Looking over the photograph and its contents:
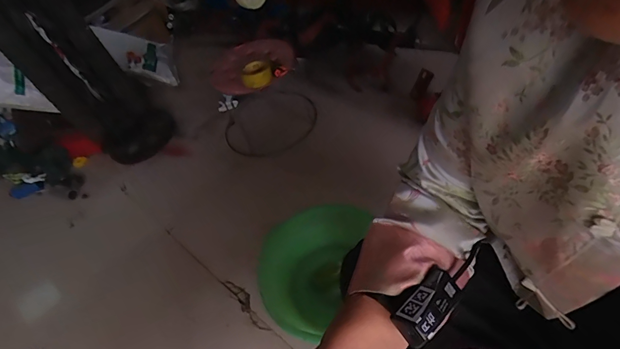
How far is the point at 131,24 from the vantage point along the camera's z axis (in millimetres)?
1735

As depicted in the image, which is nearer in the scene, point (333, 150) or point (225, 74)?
point (225, 74)

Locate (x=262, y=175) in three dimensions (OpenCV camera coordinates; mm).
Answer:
(-175, 5, 1331)

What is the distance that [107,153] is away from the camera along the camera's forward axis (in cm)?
138.9

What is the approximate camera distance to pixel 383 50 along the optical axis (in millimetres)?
1258

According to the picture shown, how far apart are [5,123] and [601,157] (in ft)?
6.58

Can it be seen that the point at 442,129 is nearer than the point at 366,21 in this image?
Yes

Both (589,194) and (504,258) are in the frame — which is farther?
(504,258)

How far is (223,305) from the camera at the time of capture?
99.6 centimetres

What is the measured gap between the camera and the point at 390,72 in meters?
1.27

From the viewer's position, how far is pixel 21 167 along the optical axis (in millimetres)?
1509

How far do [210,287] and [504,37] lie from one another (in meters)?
0.97

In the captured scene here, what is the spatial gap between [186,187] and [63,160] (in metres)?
0.51

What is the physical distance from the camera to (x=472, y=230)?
0.37 meters

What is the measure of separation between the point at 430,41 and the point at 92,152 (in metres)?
1.37

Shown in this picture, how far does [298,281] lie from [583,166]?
0.79 m

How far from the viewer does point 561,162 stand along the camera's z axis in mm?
231

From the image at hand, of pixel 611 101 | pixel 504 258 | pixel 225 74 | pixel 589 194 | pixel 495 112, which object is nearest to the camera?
pixel 611 101

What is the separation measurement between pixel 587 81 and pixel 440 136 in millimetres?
145

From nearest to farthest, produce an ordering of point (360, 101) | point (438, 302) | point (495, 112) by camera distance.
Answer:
point (495, 112) < point (438, 302) < point (360, 101)

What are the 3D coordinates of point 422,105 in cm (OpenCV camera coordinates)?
(36.4, -22.4, 118.6)

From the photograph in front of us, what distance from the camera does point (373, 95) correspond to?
1.32 metres

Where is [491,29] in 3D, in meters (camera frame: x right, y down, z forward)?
(0.115, -0.092, 0.232)
